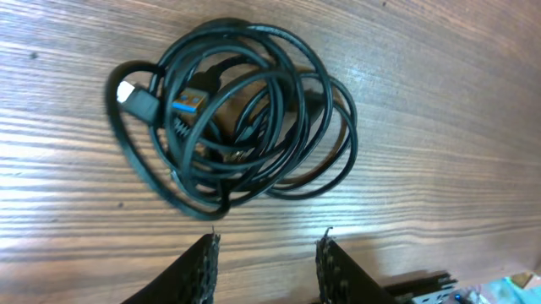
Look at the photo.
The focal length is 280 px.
Going by depth from the camera, is the surface at (x=293, y=272) the nearer one relative to the surface at (x=225, y=24)? True or false?
Answer: False.
Roughly how far is the surface at (x=125, y=29) from the surface at (x=237, y=16) in the actual scene? In centimeters, please. Number only.
Answer: 7
What is the distance between the surface at (x=293, y=272) and the surface at (x=121, y=73), measured point to point? In centimeters, please. Number only.
Answer: 27
Order the surface at (x=501, y=54) and the surface at (x=125, y=29) by distance to the camera: which is closest?
Answer: surface at (x=125, y=29)
Of the surface at (x=121, y=73) and the surface at (x=332, y=115), which has the smaller depth?
Answer: surface at (x=121, y=73)
